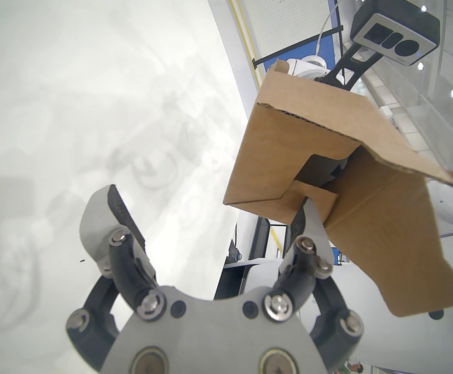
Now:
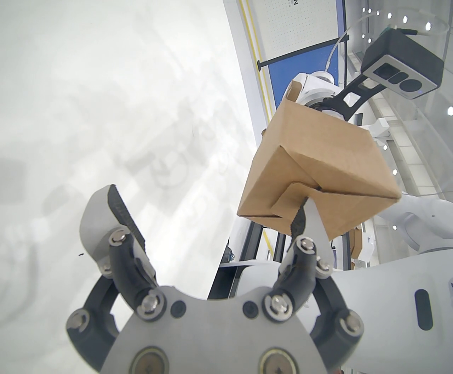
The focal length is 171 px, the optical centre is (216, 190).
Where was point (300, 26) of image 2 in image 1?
[292, 21]
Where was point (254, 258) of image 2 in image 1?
[263, 256]
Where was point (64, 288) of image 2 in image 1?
[68, 294]
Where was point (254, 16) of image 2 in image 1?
[246, 15]
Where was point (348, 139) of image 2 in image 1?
moved
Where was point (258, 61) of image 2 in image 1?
[253, 60]
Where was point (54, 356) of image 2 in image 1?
[61, 360]
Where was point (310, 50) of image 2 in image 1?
[305, 43]
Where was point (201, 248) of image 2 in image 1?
[204, 249]
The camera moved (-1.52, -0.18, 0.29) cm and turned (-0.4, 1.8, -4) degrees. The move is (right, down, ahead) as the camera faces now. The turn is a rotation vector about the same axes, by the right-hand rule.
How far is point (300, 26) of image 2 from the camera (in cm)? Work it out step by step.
In image 1: (292, 21)
Lens distortion: too large to triangulate
Depth by eye ≈ 204.0 cm
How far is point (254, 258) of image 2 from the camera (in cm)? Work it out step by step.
In image 1: (263, 256)
Lens distortion: small
With the camera's turn undone = (263, 256) rotated by (0.4, -1.8, 4) degrees = (253, 257)
Parallax in x = 253 - 254 = -1 px, too small to triangulate
Depth by eye ≈ 224.1 cm
